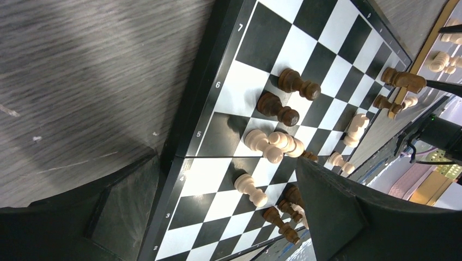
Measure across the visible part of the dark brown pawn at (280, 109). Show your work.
True size: about 3.0 cm
Edges: (259, 99), (299, 119)
Size in pixels = sqrt((299 - 259)^2 + (119 - 99)^2) = 45 px
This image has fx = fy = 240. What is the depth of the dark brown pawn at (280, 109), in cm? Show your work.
Distance from the camera = focal length * true size / size in pixels = 240 * 3.0 / 45 = 16.0 cm
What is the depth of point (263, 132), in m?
0.173
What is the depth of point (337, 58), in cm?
19.4
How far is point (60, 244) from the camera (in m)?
0.063
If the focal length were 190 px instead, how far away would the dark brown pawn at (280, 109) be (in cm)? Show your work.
Distance from the camera = focal length * true size / size in pixels = 190 * 3.0 / 45 = 12.7 cm
